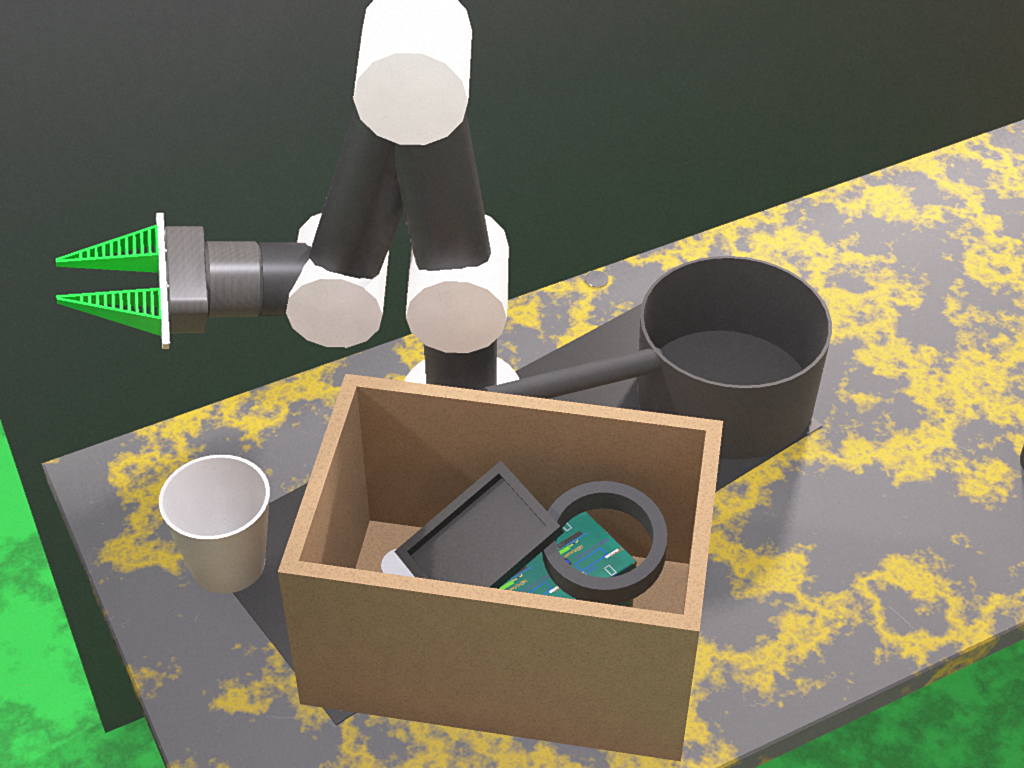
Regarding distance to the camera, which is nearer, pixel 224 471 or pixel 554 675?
pixel 554 675

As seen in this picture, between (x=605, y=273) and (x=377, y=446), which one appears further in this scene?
(x=605, y=273)

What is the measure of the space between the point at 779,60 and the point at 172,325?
35.96 inches

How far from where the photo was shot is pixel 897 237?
166.5cm

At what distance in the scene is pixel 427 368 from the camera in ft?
4.674

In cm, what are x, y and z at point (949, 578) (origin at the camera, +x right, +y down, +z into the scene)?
(36.8, 16.3, 136.1)

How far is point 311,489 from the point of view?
120.5cm

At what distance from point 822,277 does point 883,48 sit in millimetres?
548

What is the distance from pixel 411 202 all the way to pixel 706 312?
0.383m

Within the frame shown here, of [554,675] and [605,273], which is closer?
[554,675]

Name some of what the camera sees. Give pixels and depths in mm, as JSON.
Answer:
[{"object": "pot", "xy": [718, 343], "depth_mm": 1549}]

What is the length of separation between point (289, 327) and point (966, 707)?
109.1 cm

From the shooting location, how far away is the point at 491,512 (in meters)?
1.270

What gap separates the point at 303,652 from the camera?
1220 millimetres

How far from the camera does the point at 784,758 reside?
219.0 centimetres

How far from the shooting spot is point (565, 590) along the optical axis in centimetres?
124.3

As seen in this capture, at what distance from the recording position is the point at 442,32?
3.872 ft

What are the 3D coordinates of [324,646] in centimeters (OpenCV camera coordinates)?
(-14.0, 19.6, 120.9)
